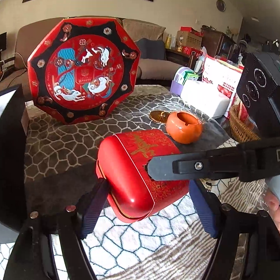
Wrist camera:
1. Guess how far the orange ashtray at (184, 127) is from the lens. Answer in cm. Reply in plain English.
Close to 29.4 centimetres.
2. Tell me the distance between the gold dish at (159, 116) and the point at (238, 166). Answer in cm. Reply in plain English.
roughly 34.1 centimetres
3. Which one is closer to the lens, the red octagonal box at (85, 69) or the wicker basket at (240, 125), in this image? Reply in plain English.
Going with the red octagonal box.
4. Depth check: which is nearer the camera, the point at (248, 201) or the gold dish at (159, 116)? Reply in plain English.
the point at (248, 201)
